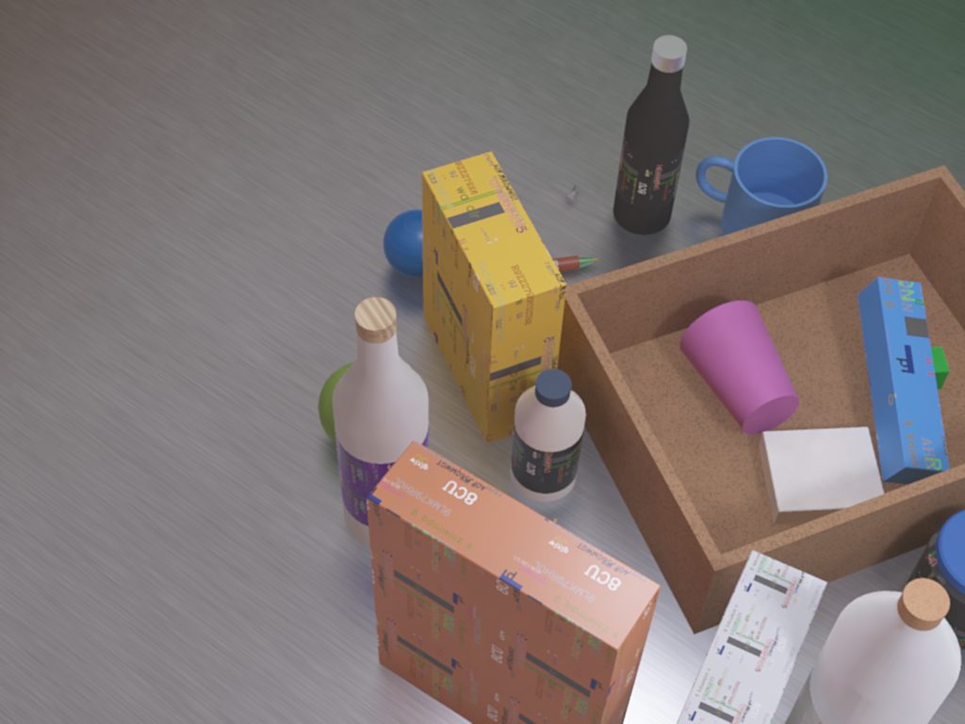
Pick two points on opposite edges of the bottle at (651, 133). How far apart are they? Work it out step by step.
Real size ≈ 5.8 cm
Edges: (625, 129), (685, 140)
Size in pixels = √((685 − 625)² + (140 − 129)²) = 61 px
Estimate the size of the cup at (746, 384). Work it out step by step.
Real size ≈ 12.1 cm
Edges: (709, 310), (769, 429)
Size in pixels = √((769 − 709)² + (429 − 310)²) = 133 px
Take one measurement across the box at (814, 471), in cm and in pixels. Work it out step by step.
Real size ≈ 10.2 cm
Edges: (765, 481), (874, 459)
Size in pixels = √((874 − 765)² + (481 − 459)²) = 111 px
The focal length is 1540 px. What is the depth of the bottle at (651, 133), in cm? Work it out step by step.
Distance from the camera = focal length × real size ÷ size in pixels = 1540 × 5.8 ÷ 61 = 146.4 cm
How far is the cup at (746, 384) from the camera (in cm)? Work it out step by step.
Distance from the camera = focal length × real size ÷ size in pixels = 1540 × 12.1 ÷ 133 = 140.1 cm
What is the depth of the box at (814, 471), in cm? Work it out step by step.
Distance from the camera = focal length × real size ÷ size in pixels = 1540 × 10.2 ÷ 111 = 141.5 cm
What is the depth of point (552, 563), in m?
1.03
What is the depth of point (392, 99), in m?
1.66
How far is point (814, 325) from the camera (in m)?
1.50
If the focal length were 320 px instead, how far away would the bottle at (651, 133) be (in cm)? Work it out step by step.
Distance from the camera = focal length × real size ÷ size in pixels = 320 × 5.8 ÷ 61 = 30.4 cm
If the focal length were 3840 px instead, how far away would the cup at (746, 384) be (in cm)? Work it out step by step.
Distance from the camera = focal length × real size ÷ size in pixels = 3840 × 12.1 ÷ 133 = 349.4 cm
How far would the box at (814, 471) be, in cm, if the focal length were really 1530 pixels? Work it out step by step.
Distance from the camera = focal length × real size ÷ size in pixels = 1530 × 10.2 ÷ 111 = 140.6 cm
